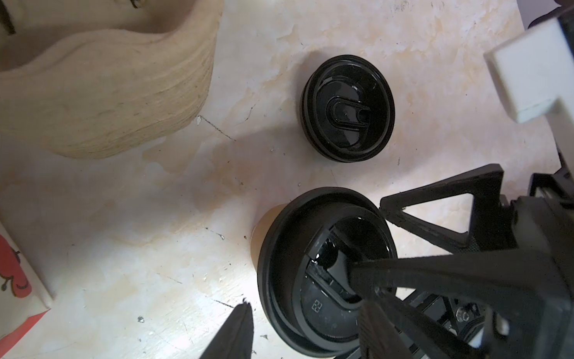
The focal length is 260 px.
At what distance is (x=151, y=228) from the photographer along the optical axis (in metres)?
0.203

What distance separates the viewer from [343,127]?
0.804 feet

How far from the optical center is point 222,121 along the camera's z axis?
224mm

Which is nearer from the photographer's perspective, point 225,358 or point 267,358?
point 225,358

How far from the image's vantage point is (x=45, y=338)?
18.0 centimetres

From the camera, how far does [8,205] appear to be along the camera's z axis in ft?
0.576

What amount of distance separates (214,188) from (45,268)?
0.115m

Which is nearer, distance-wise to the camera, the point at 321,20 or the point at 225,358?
the point at 225,358

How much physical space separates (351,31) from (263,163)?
169mm

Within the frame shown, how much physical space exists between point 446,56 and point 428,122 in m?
0.094

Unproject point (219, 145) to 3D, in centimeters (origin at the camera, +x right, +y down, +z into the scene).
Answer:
(-5.6, -2.7, 22.2)

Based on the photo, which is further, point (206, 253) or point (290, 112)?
point (290, 112)

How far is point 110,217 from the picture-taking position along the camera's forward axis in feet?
0.636

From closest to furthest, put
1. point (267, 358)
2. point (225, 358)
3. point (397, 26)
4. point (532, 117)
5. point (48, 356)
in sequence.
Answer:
point (225, 358)
point (532, 117)
point (48, 356)
point (267, 358)
point (397, 26)

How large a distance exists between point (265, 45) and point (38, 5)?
0.531ft

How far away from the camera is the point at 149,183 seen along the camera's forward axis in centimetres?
20.3

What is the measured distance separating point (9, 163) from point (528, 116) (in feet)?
0.928

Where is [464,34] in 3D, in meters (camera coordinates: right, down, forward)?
(0.249, -0.189, 0.343)

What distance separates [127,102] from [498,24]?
511mm

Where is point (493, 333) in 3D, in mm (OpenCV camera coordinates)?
(81, 56, 98)

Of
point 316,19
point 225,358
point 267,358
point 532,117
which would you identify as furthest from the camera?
point 316,19

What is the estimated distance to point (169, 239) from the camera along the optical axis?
8.12 inches

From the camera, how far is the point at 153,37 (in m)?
0.089
